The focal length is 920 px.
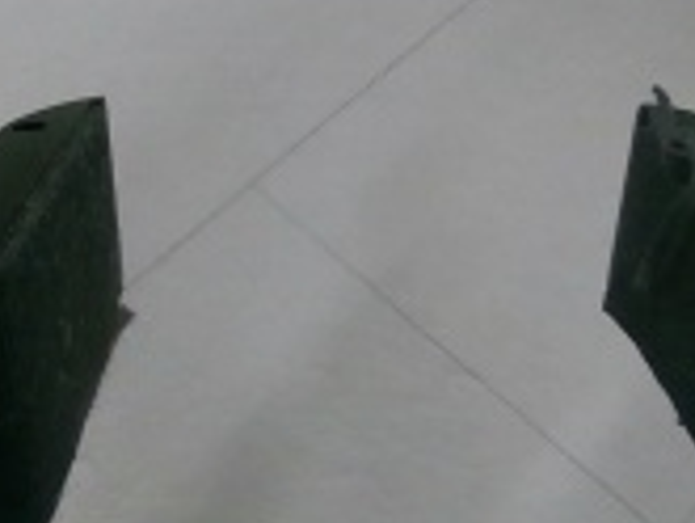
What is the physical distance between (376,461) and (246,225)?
0.049 meters

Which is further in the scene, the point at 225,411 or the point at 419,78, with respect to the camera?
the point at 419,78

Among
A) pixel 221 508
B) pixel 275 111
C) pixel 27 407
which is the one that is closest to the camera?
pixel 27 407

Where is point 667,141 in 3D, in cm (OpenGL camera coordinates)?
(3.5, 1.3, -10.2)

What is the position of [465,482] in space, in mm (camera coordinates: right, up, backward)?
(19, -35, -146)

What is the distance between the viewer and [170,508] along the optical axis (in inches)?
5.62

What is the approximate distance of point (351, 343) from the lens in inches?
6.16

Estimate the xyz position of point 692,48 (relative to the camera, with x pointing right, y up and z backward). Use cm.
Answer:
(7.0, 4.3, -18.9)

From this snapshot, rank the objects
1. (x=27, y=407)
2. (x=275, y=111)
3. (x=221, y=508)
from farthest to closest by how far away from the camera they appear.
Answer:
(x=275, y=111) → (x=221, y=508) → (x=27, y=407)

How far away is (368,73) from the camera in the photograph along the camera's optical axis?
0.184 m

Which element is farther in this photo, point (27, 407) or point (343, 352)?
point (343, 352)

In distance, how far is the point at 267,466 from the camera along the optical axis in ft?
0.480

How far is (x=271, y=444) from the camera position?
0.148 m

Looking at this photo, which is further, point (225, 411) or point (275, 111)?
point (275, 111)

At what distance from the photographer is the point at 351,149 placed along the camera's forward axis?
0.574ft

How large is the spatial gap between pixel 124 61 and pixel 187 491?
88mm

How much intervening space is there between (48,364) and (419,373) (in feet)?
0.260

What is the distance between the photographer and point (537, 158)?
176mm

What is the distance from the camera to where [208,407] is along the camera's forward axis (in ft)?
0.493

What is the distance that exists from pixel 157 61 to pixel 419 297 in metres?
0.073

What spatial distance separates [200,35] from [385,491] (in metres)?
0.099

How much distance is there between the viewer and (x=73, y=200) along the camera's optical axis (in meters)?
0.094
